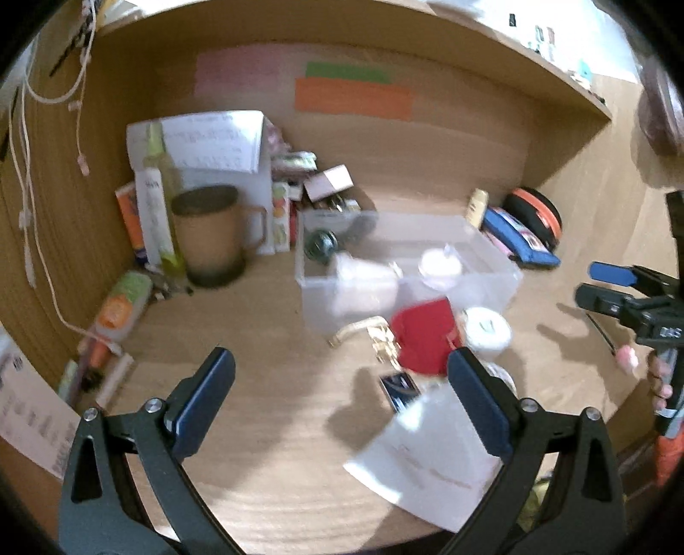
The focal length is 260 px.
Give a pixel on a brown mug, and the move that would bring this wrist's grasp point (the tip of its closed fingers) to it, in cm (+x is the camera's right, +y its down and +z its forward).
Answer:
(210,234), offset (-14.9, -8.3, 13.9)

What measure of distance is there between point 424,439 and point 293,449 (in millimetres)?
98

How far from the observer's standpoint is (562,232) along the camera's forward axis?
39.0cm

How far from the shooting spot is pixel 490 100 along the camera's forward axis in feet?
1.251

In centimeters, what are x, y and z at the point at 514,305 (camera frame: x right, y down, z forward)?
(25.8, 4.4, 33.1)

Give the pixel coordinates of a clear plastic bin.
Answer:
(504, 272)

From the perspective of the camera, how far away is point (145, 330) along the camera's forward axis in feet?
0.789

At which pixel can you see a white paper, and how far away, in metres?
(427, 464), 0.135 metres

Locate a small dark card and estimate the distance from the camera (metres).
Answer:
[400,385], 0.219 metres

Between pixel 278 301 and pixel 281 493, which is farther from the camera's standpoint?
pixel 278 301

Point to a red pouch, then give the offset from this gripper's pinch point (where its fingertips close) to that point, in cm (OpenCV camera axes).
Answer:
[423, 337], offset (7.8, 2.4, 10.9)

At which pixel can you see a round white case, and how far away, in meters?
[487,331], 0.250 meters

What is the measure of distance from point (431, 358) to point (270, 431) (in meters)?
0.157

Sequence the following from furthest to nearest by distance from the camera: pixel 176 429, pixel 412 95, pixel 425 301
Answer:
1. pixel 412 95
2. pixel 425 301
3. pixel 176 429

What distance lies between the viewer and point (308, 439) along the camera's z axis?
0.177 m

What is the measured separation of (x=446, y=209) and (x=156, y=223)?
21.15 inches

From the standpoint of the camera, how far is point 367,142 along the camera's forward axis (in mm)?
425

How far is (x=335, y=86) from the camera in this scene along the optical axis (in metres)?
0.356

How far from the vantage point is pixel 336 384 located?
0.733 feet

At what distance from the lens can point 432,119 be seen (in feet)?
1.338

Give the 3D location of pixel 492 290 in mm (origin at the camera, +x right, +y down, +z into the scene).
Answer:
(175, 17, 268)

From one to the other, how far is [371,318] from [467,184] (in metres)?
0.408

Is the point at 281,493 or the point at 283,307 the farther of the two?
the point at 283,307
